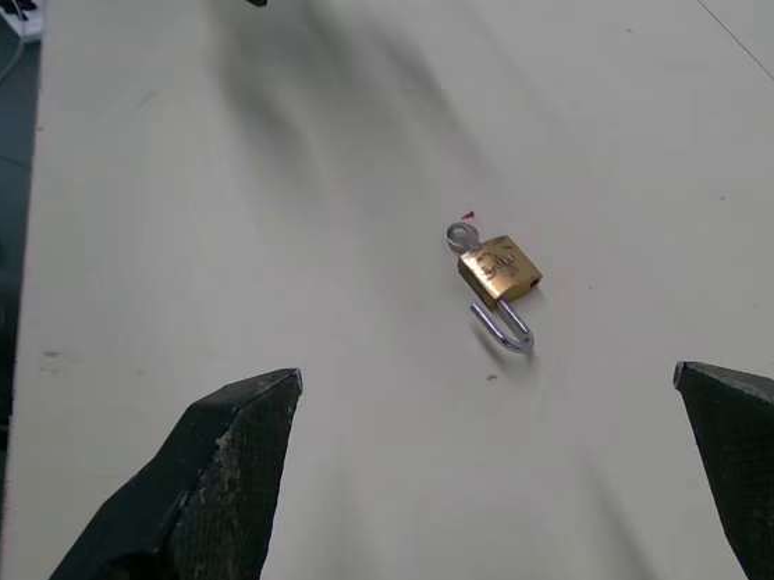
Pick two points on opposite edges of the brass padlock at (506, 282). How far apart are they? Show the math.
Real size ≈ 2.5 cm
Edge pixels: (476, 293), (539, 272)
Size in the image = √((539 − 476)² + (293 − 272)²) = 66 px
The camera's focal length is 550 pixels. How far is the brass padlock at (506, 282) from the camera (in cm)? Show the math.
Distance = focal length × real size ÷ size in the image = 550 × 2.5 ÷ 66 = 20.8 cm
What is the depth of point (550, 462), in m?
0.178
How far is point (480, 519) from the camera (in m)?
0.165
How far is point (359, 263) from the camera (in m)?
0.209
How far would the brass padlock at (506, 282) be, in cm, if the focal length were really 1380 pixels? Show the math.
Distance = focal length × real size ÷ size in the image = 1380 × 2.5 ÷ 66 = 52.3 cm
